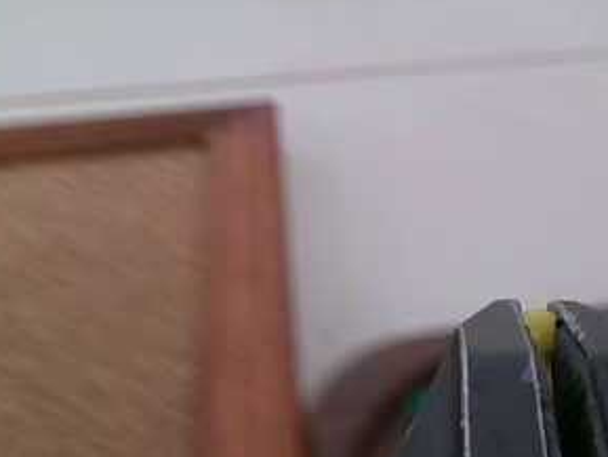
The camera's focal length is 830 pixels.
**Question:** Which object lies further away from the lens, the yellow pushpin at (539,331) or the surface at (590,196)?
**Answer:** The surface at (590,196).

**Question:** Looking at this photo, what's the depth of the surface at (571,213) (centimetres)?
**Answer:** 21.1 cm.

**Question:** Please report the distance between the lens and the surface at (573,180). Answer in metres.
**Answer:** 0.224 m.

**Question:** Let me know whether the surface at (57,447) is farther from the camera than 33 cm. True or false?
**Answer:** False.

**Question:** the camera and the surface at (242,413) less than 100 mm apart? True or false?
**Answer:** False.

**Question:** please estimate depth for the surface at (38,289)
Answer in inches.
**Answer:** 7.2 in.

